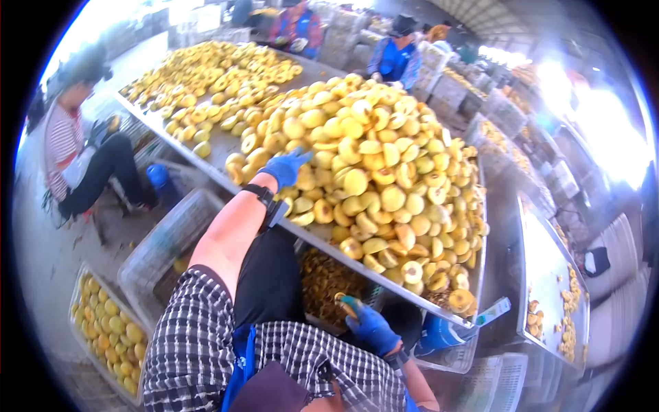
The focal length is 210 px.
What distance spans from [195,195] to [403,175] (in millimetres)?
758

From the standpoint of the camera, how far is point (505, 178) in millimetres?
1179

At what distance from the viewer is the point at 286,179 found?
48.2 cm

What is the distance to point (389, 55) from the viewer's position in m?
1.22

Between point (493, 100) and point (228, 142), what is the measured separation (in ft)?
9.39

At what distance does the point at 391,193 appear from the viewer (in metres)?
0.56

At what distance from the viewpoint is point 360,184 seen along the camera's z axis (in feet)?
1.80

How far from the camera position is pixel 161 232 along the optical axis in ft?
1.97

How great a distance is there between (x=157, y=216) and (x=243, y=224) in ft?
3.05

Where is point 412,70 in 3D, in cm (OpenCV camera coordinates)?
(54.2, -101.5, 117.9)

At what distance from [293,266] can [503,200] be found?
1.60 meters

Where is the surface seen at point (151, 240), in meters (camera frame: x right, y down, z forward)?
(-0.701, 0.105, 0.567)

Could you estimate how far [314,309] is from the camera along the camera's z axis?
0.73 metres

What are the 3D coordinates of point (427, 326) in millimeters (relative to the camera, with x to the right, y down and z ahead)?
(362, 451, 696)

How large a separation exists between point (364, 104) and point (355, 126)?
78 millimetres

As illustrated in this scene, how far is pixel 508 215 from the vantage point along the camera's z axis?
1.21 m

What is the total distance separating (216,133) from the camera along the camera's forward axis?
70.7 centimetres

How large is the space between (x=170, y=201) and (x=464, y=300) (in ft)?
4.35
